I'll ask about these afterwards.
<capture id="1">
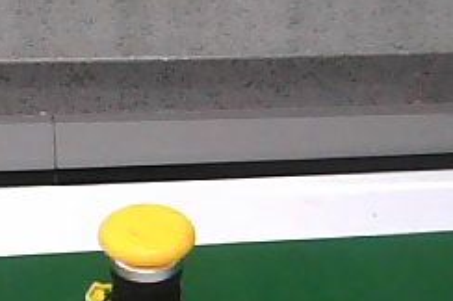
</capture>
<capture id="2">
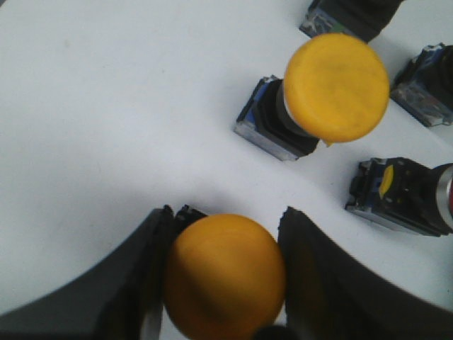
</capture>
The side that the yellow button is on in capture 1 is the left.
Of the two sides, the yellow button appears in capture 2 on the right.
